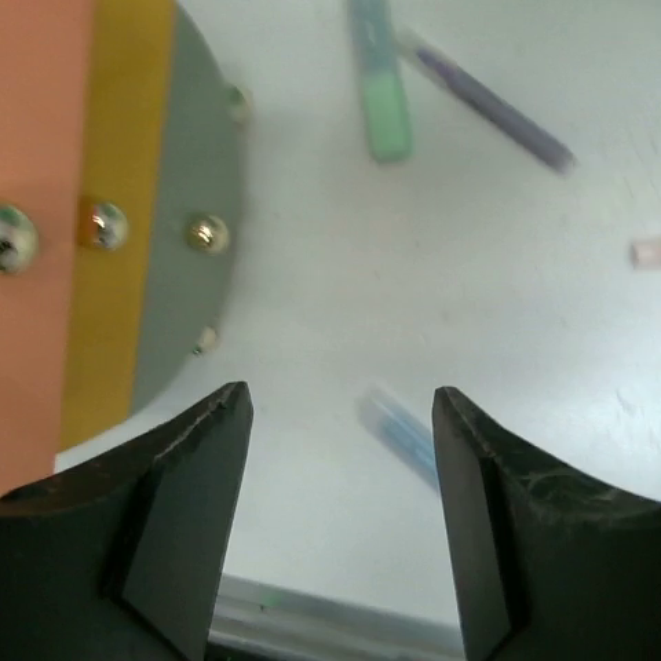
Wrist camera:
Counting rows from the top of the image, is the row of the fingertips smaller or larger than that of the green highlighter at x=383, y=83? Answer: larger
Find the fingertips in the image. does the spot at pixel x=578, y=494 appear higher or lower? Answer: lower
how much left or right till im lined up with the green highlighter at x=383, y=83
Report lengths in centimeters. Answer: right by 1.8 centimeters
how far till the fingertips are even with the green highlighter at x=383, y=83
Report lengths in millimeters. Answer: approximately 219 millimeters
